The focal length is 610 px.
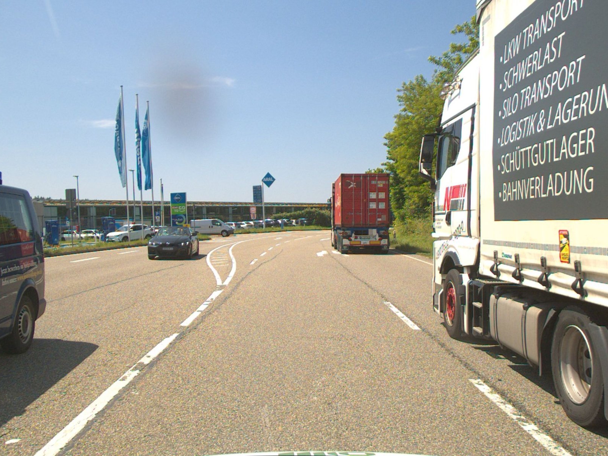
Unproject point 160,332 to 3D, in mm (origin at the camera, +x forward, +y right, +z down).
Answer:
(8661, -2036, 1411)

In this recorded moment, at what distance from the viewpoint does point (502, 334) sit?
678 cm

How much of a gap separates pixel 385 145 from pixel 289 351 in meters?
52.7

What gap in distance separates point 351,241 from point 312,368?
23765mm

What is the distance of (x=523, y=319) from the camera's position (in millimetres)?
6004

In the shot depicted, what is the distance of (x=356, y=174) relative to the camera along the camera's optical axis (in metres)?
30.2

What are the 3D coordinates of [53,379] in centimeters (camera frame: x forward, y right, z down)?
(594, -244, 141)

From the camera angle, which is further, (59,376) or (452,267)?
(452,267)

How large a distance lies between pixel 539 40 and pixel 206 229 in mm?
62673

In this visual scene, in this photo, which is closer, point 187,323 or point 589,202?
point 589,202

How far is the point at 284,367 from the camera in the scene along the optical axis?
263 inches

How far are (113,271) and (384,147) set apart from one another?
42444 millimetres

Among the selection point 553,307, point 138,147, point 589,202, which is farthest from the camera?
point 138,147

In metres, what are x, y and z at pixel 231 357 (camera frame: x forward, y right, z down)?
(7.12, -0.84, 1.43)

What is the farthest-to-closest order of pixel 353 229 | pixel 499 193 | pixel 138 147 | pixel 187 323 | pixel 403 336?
pixel 138 147 → pixel 353 229 → pixel 187 323 → pixel 403 336 → pixel 499 193

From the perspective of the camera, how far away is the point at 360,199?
30.3 m

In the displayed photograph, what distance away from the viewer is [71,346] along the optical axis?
7538 millimetres

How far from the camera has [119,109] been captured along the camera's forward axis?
40574 millimetres

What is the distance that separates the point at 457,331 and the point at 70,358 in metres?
4.92

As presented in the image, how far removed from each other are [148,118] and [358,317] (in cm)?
3874

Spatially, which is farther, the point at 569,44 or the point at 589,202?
the point at 569,44

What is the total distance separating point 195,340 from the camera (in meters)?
8.14

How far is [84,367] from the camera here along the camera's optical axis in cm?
640
